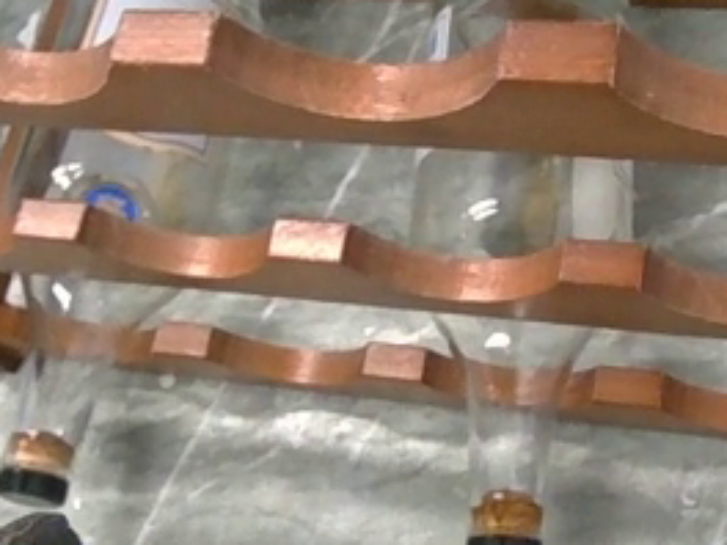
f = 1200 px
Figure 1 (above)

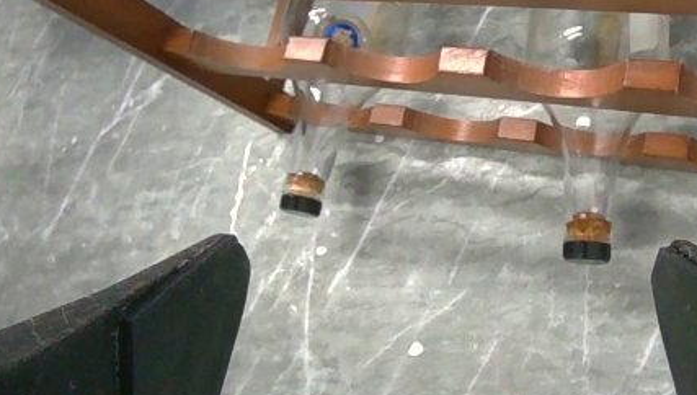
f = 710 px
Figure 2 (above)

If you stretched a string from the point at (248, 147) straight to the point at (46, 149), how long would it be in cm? 22.3 centimetres.
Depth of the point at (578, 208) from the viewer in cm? 42.0 centimetres.
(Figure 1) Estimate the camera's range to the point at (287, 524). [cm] 51.4 centimetres.
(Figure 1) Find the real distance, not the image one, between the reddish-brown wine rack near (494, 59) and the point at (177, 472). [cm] 32.0 centimetres.
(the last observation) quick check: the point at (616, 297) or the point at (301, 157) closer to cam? The point at (616, 297).
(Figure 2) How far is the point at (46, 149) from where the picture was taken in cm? 70.9 centimetres.
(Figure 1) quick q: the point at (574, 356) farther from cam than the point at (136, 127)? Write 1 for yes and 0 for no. 1
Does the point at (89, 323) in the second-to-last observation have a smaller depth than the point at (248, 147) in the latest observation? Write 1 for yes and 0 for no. 1
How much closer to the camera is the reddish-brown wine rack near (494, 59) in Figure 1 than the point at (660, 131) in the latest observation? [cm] 16.8 centimetres.
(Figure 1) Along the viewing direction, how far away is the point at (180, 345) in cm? 51.8 centimetres.
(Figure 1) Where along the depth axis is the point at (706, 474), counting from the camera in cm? 47.2 centimetres.
